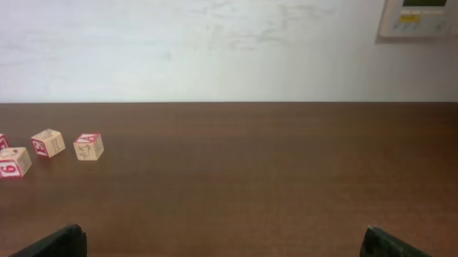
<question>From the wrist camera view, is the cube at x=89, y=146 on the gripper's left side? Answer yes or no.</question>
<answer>Yes</answer>
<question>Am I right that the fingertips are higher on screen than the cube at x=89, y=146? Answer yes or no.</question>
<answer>No</answer>
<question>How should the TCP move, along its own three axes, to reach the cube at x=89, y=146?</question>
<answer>Left by 7.8 inches / down by 4.7 inches / forward by 12.0 inches</answer>
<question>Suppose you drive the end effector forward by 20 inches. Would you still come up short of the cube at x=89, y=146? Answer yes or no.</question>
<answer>No</answer>
